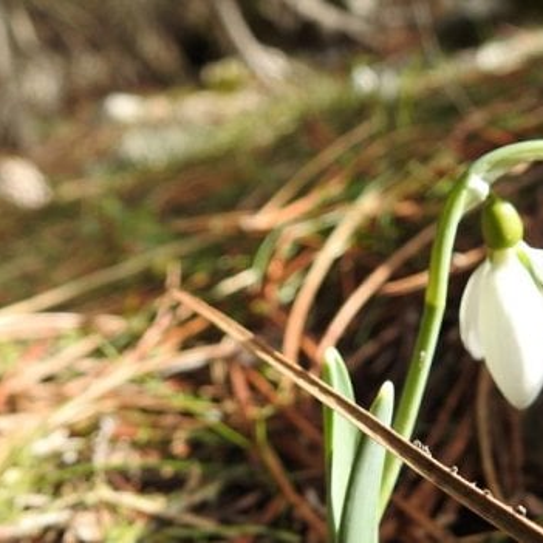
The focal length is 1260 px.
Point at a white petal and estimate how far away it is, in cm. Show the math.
Pixel: (515, 331)
Edges: (506, 252), (525, 407)
Size in pixels = sqrt((525 - 506)**2 + (407 - 252)**2) = 156 px
Physical size ~ 2.3 cm
Distance from the camera = focal length * physical size / size in pixels = 1260 * 2.3 / 156 = 18.6 cm
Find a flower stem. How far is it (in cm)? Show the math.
Pixel: (441, 266)
Edges: (379, 505), (531, 140)
Size in pixels = sqrt((531 - 379)**2 + (505 - 140)**2) = 395 px
Physical size ~ 5.8 cm
Distance from the camera = focal length * physical size / size in pixels = 1260 * 5.8 / 395 = 18.5 cm
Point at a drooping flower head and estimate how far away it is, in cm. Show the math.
Pixel: (523, 305)
Edges: (509, 203), (529, 404)
Size in pixels = sqrt((529 - 509)**2 + (404 - 203)**2) = 202 px
Physical size ~ 3.0 cm
Distance from the camera = focal length * physical size / size in pixels = 1260 * 3.0 / 202 = 18.7 cm
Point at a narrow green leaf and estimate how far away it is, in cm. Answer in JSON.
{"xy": [537, 153], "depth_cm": 18.1}
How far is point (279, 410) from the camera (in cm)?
28.2
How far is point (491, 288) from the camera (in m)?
0.187
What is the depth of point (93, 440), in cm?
28.3
